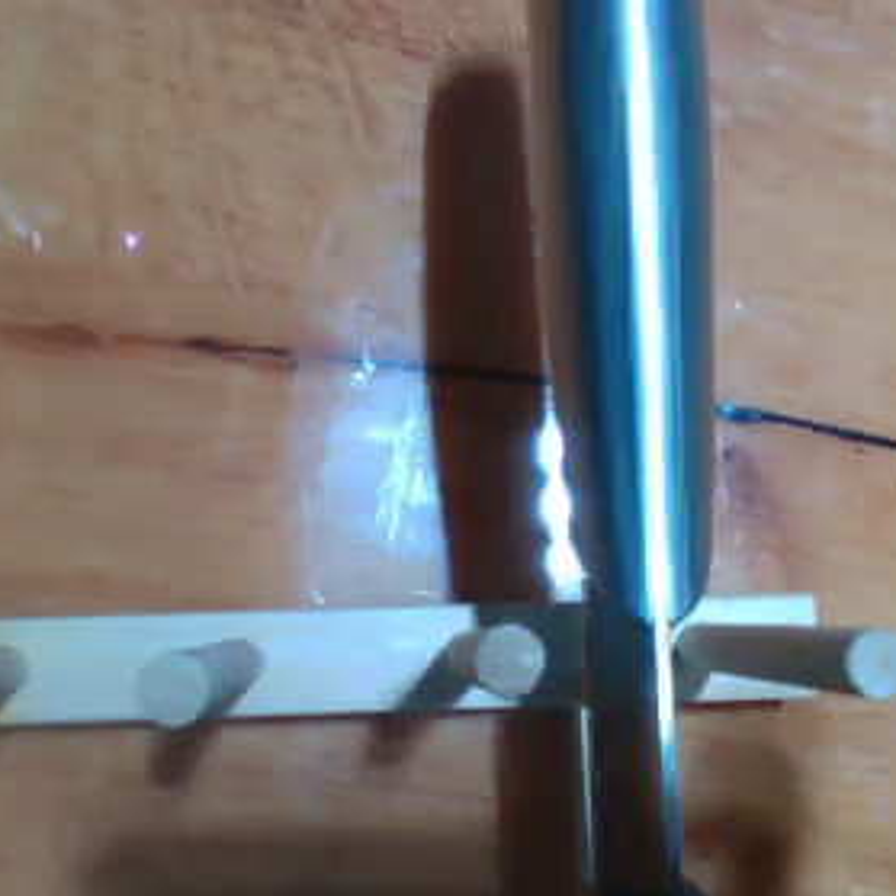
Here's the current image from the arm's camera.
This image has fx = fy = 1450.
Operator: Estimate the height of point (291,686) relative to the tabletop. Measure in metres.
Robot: 0.017 meters
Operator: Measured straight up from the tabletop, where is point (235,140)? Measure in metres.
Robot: 0.000 meters
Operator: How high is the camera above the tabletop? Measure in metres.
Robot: 0.322 meters
